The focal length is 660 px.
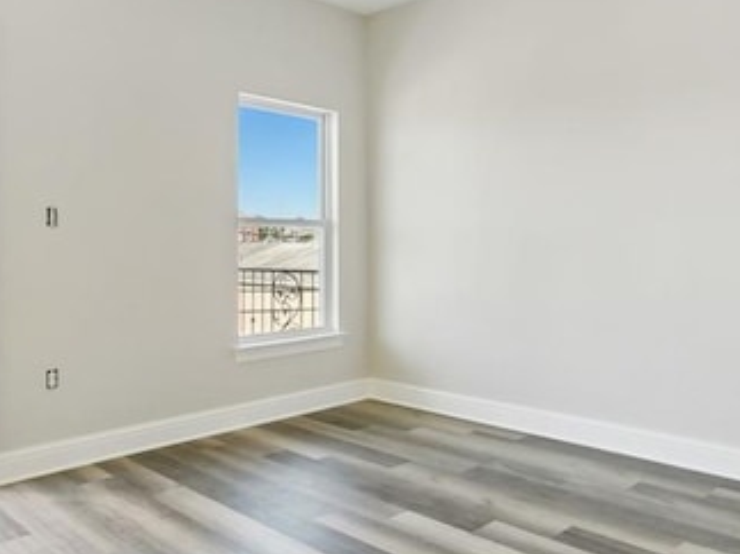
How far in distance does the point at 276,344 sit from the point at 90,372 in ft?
4.49

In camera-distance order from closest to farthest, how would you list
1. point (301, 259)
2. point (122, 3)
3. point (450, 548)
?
point (450, 548) → point (122, 3) → point (301, 259)

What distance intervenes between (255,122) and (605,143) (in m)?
2.19

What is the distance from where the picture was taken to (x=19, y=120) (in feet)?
9.80

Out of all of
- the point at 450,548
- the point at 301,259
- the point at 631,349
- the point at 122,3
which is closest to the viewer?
the point at 450,548

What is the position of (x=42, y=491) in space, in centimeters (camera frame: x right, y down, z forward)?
(-155, 101, 295)

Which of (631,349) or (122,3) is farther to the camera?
(631,349)

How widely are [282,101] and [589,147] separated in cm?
194

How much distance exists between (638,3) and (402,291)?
91.2 inches

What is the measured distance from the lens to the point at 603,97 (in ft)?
13.3

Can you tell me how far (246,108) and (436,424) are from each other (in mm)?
2443

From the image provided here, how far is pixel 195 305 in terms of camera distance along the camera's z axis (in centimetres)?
392

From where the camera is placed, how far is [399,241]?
16.3 ft

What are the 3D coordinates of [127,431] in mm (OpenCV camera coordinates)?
(-1359, 860, 3546)

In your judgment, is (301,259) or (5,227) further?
(301,259)

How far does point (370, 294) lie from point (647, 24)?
8.21ft

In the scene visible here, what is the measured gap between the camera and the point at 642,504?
130 inches

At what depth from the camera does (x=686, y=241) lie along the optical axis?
151 inches

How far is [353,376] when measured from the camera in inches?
200

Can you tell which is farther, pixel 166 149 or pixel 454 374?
pixel 454 374

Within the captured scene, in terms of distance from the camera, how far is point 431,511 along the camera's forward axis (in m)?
3.04

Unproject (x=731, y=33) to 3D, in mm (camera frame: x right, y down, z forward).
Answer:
(1769, -1237, 3622)

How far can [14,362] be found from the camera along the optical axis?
302 cm
